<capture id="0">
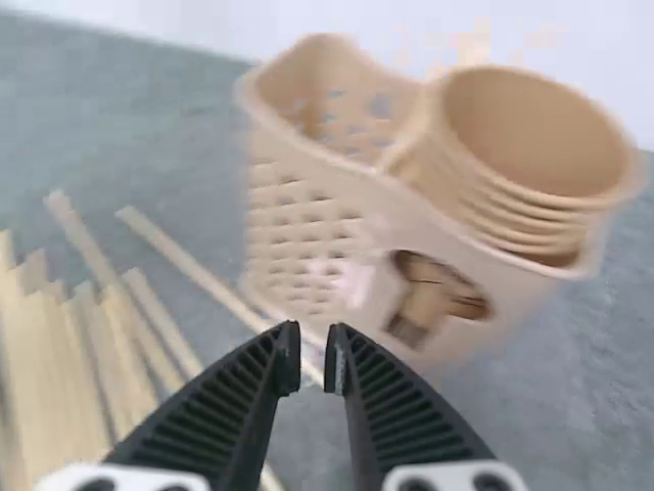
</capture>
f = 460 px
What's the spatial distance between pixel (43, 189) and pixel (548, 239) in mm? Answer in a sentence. The Euclidean distance from pixel (43, 189) to pixel (548, 239) measures 328 millimeters.
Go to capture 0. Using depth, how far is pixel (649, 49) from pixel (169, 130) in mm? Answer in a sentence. The estimated distance from pixel (169, 130) to pixel (649, 49) is 420 millimeters.
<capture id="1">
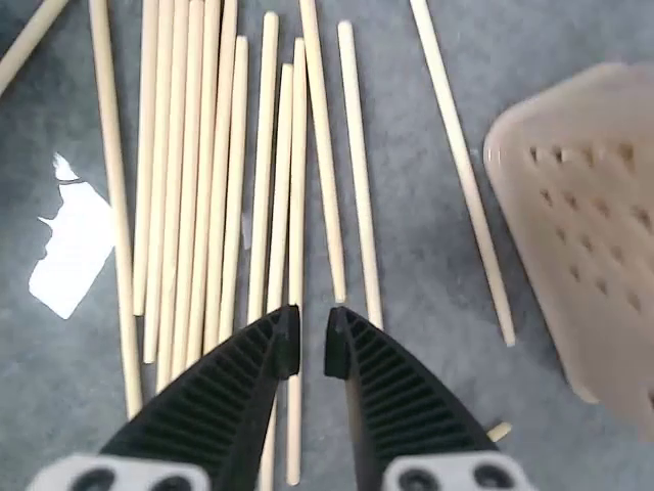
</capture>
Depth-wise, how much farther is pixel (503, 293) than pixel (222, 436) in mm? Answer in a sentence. The range offset of pixel (503, 293) beyond pixel (222, 436) is 124 millimeters.
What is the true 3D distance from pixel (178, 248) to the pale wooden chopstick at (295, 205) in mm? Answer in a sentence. Taking depth into account, pixel (178, 248) and the pale wooden chopstick at (295, 205) are 52 millimeters apart.
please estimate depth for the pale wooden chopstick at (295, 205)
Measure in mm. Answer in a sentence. The range from the camera to the pale wooden chopstick at (295, 205) is 195 millimeters.
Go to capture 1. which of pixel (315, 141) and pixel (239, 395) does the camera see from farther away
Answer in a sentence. Of pixel (315, 141) and pixel (239, 395), the one farther from the camera is pixel (315, 141).
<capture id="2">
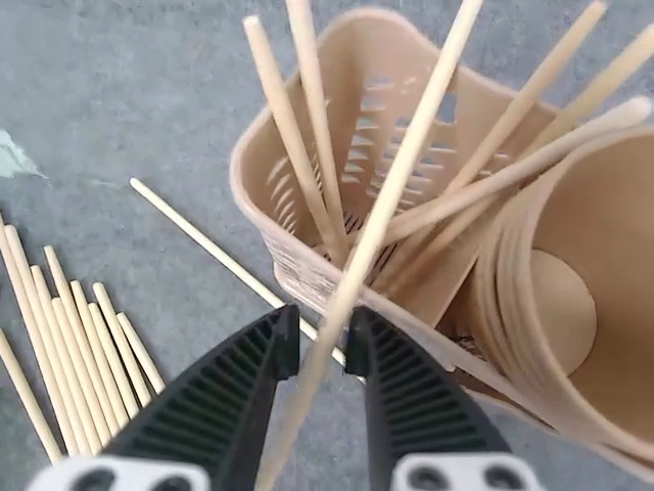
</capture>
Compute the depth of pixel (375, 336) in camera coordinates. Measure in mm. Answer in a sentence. Pixel (375, 336) appears at a camera distance of 121 millimeters.
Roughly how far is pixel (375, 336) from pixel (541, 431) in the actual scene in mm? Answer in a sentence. The real-world distance between pixel (375, 336) and pixel (541, 431) is approximately 205 millimeters.
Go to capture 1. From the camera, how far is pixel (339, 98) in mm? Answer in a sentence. The distance from the camera to pixel (339, 98) is 193 millimeters.
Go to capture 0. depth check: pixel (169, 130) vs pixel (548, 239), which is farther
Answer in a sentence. In terms of distance to the camera, between pixel (169, 130) and pixel (548, 239) the larger belongs to pixel (169, 130).
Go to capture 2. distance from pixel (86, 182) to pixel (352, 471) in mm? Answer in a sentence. The Euclidean distance from pixel (86, 182) to pixel (352, 471) measures 241 millimeters.
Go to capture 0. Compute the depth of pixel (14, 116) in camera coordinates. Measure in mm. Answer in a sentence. Pixel (14, 116) is at a depth of 369 millimeters.
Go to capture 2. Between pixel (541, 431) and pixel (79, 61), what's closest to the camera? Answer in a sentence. Between pixel (541, 431) and pixel (79, 61), the one more in the foreground is pixel (541, 431).
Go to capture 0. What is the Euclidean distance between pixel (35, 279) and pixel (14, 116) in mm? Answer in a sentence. Pixel (14, 116) lies at a distance from pixel (35, 279) of about 160 millimeters.
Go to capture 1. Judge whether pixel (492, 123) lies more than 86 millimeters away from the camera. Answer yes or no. yes
